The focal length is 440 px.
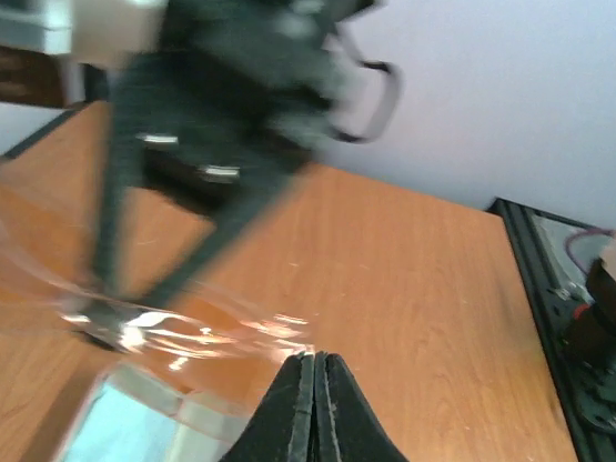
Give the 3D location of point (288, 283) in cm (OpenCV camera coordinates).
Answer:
(-2.3, 6.1, 50.5)

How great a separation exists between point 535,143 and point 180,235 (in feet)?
1.877

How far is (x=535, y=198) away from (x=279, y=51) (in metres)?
0.754

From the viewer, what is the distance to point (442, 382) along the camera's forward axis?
452mm

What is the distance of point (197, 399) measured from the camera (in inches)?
14.80

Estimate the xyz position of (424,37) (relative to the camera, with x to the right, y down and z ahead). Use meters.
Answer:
(0.170, -0.282, 0.624)

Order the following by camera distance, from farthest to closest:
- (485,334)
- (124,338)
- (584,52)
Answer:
(584,52) → (485,334) → (124,338)

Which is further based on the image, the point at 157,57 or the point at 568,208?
the point at 568,208

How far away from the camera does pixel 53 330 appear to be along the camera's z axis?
0.397m

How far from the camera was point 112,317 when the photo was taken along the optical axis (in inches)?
5.05

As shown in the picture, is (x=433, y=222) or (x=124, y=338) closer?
(x=124, y=338)

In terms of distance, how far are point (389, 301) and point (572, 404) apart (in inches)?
8.63

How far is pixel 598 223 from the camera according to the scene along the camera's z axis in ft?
2.533

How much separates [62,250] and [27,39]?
38.4cm

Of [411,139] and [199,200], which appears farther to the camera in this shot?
[411,139]

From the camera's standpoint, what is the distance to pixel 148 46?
0.469 ft

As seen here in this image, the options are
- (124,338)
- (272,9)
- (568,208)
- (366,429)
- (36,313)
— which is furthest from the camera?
(568,208)

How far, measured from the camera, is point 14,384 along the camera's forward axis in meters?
0.355

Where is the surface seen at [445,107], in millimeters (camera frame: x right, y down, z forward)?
(218, -196, 682)

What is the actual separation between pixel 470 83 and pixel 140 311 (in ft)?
2.139

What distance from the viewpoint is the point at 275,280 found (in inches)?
19.89

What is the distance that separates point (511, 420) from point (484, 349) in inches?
3.27

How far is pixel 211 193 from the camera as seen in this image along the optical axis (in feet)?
0.486
